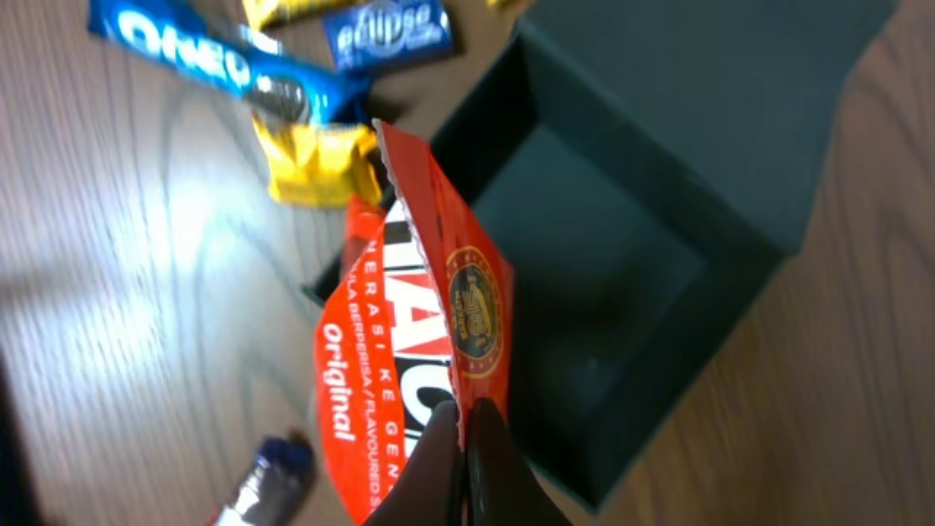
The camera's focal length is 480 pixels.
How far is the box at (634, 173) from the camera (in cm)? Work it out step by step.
Actual size ≈ 19.2 cm
Opposite edges: (494, 65), (767, 277)
Size in pixels = sqrt((767 - 494)^2 + (277 - 65)^2) = 346 px
Distance from the camera = focal length * actual size / size in pixels = 480 * 19.2 / 346 = 26.6 cm
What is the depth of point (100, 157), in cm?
31.1
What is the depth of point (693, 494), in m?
0.339
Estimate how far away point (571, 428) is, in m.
0.331
